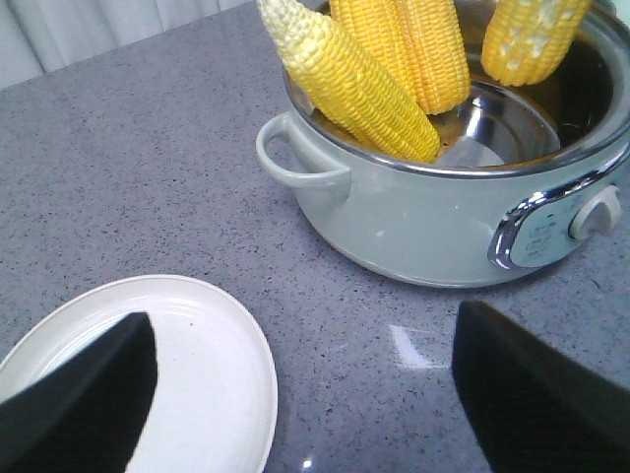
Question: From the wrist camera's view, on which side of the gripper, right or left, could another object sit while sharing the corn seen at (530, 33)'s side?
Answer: right

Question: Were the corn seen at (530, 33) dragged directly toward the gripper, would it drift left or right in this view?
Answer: left

